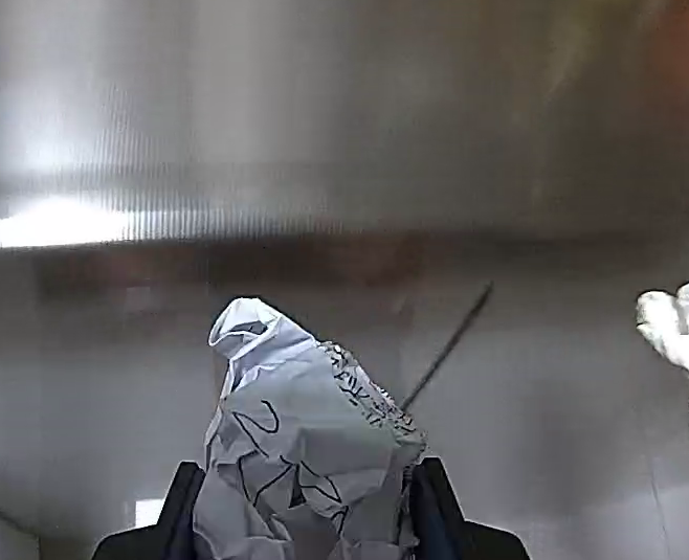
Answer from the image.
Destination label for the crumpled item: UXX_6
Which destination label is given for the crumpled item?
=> The destination label is UXX_6.
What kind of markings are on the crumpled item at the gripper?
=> It has dark, hand-drawn-looking lines and scribbles on it.
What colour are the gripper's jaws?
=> Black.
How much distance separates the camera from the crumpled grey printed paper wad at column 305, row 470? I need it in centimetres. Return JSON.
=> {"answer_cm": 10.6}
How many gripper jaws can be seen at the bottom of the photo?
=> Two gripper jaws can be seen.
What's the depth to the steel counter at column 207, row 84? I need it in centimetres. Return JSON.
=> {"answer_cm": 20.4}
